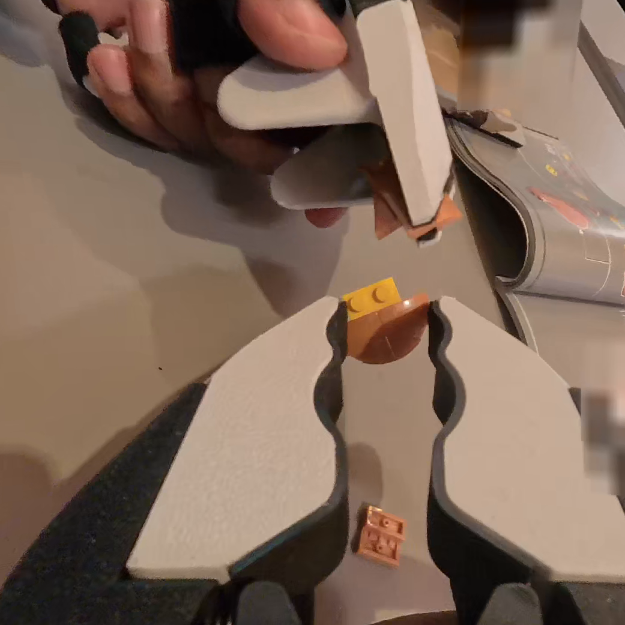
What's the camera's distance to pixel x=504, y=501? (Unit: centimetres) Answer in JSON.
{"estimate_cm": 6.7}
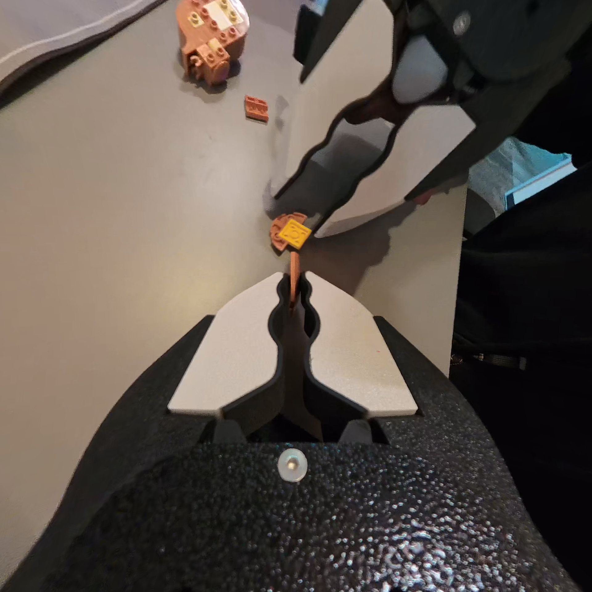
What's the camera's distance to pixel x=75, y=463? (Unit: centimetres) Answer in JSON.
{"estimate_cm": 10.0}
